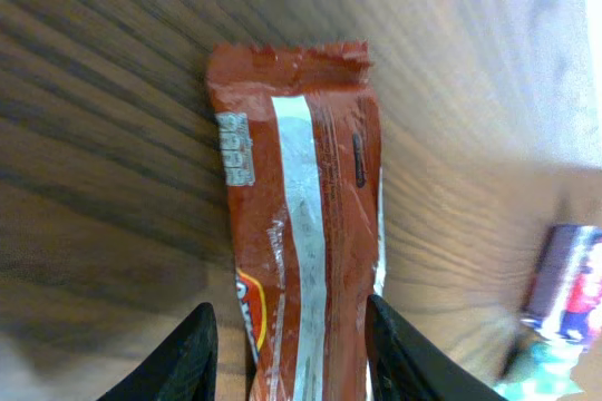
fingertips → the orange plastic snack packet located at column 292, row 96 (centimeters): 6.6
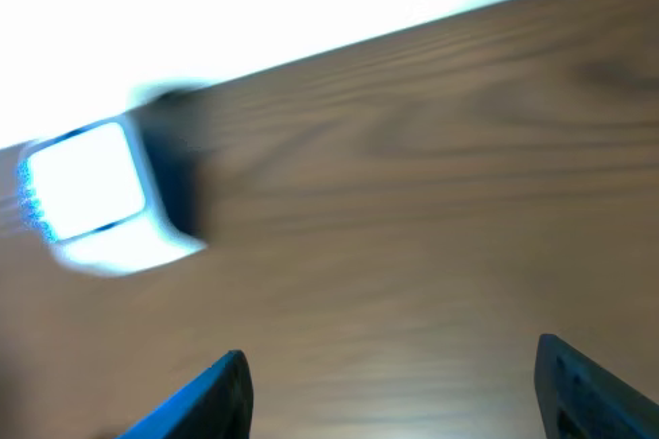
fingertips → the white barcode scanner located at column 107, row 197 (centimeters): 32.9
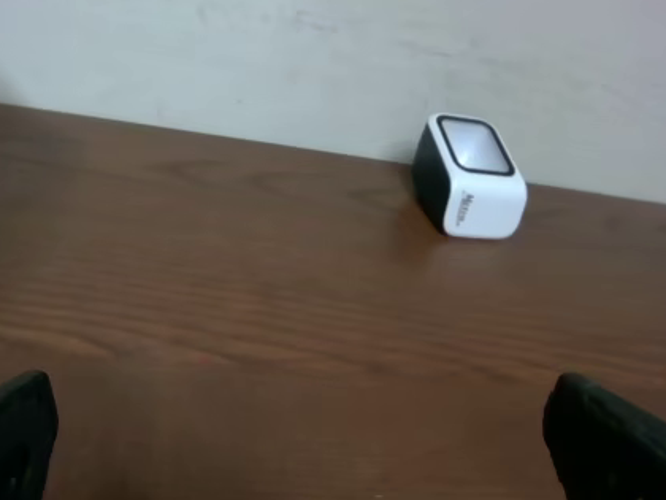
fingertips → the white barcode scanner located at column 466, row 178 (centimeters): 42.7
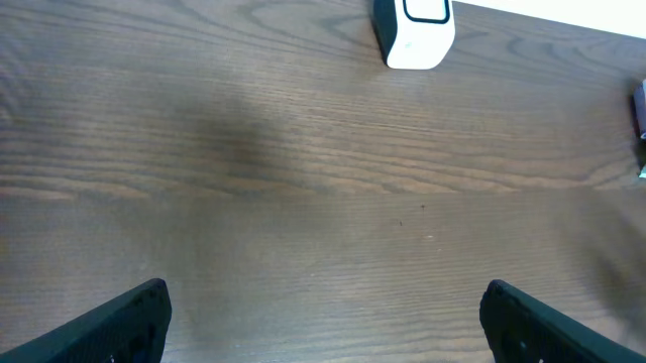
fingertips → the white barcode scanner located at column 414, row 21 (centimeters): 40.3
